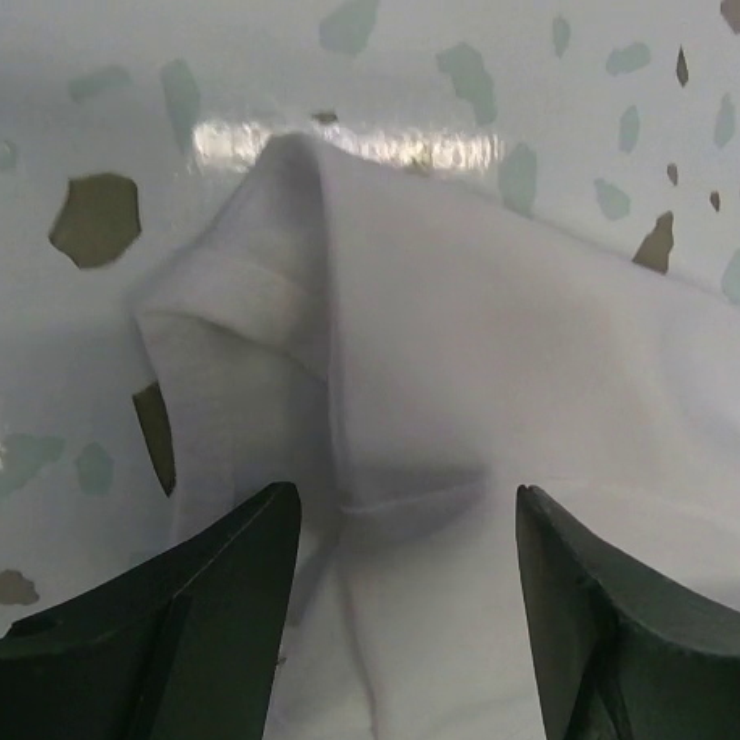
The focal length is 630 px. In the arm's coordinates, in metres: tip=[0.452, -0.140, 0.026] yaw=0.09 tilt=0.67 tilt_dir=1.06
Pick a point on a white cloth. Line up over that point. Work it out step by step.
White cloth: at (391, 344)
Where the gripper would land: (387, 475)
Gap right in the picture ≈ 0.001 m
Gap up in the picture ≈ 0.033 m
Picture right, in the arm's axes = (cos(yaw), sin(yaw)) = (cos(0.09), sin(0.09)) = (0.996, 0.090)
Picture up, in the arm's axes = (-sin(yaw), cos(yaw)) = (-0.090, 0.996)
Move = gap right × picture right + gap up × picture up = 0.001 × (0.996, 0.090) + 0.033 × (-0.090, 0.996) = (-0.002, 0.033) m
Goal = tip + move = (0.452, -0.140) + (-0.002, 0.033) = (0.450, -0.107) m
Length of the move = √((-0.002)² + 0.033²) = 0.033 m
Lined up to begin with (within 0.02 m)? 0.033 ≥ 0.02, so no
